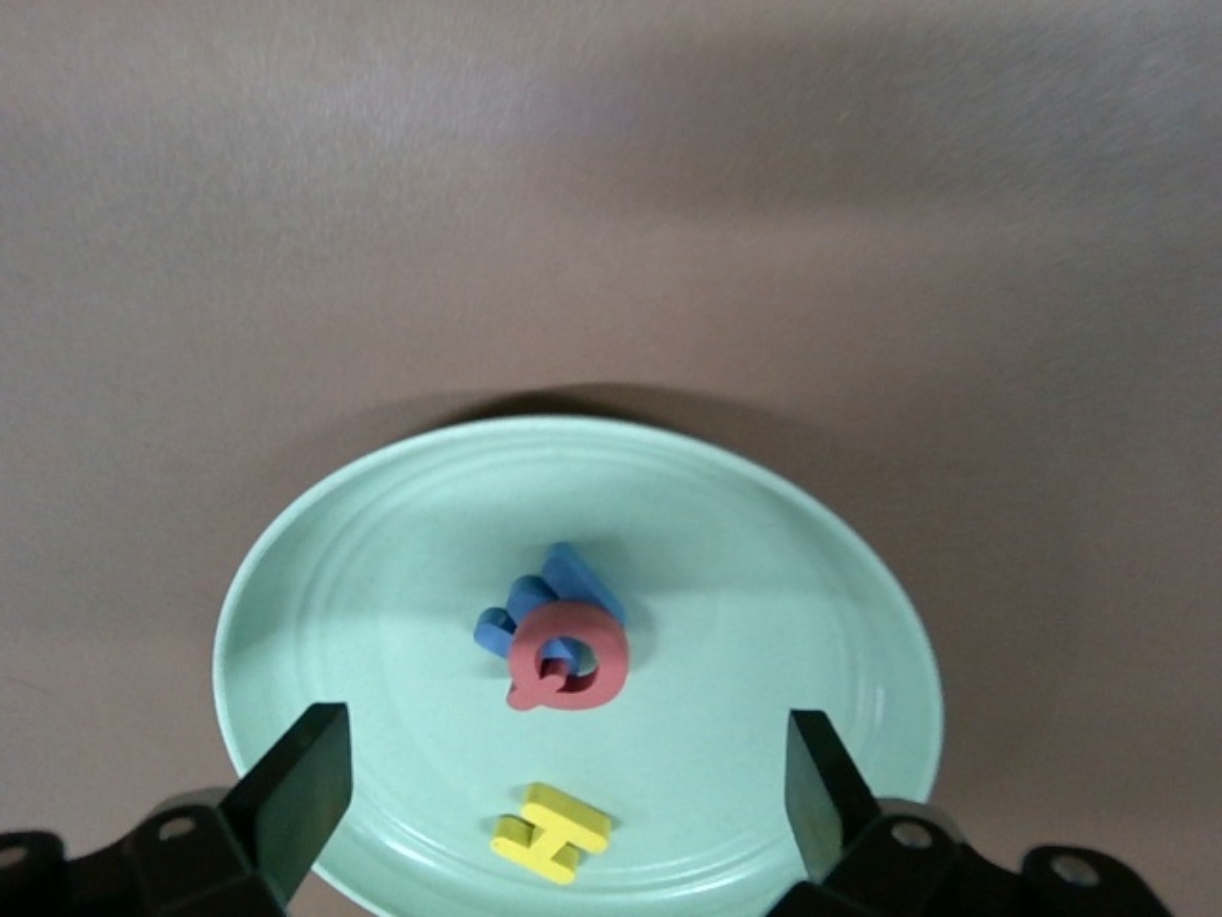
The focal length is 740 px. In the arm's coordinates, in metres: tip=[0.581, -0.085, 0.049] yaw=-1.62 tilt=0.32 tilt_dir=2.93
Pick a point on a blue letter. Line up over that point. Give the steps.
Blue letter: pixel (545, 597)
Where the gripper would land: (584, 647)
Error right in the image ≈ -0.011 m
Error up in the image ≈ 0.009 m
Image right, in the arm's axes = (cos(yaw), sin(yaw)) = (cos(-1.62), sin(-1.62)) = (-0.049, -0.999)
Image up, in the arm's axes = (-sin(yaw), cos(yaw)) = (0.999, -0.049)
Move = error right * image right + error up * image up = -0.011 * (-0.049, -0.999) + 0.009 * (0.999, -0.049) = (0.010, 0.011) m
New position = tip + move = (0.581, -0.085) + (0.010, 0.011) = (0.591, -0.074) m
Length of the move = sqrt(0.010^2 + 0.011^2) = 0.015 m
Lined up already (within 0.02 m)? 0.015 < 0.02, so yes
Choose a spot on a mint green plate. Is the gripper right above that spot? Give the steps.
Mint green plate: pixel (745, 631)
Where the gripper would land: (584, 647)
Error right in the image ≈ 0.045 m
Error up in the image ≈ -0.007 m (measured parallel to the ground, though from here the point appears above the landing spot)
Image right, in the arm's axes = (cos(yaw), sin(yaw)) = (cos(-1.62), sin(-1.62)) = (-0.049, -0.999)
Image up, in the arm's axes = (-sin(yaw), cos(yaw)) = (0.999, -0.049)
Move = error right * image right + error up * image up = 0.045 * (-0.049, -0.999) + (-0.007) * (0.999, -0.049) = (-0.009, -0.045) m
New position = tip + move = (0.581, -0.085) + (-0.009, -0.045) = (0.572, -0.130) m
Length of the move = sqrt((-0.009)^2 + (-0.045)^2) = 0.046 m
Lined up (within 0.02 m)? 0.046 >= 0.02, so no
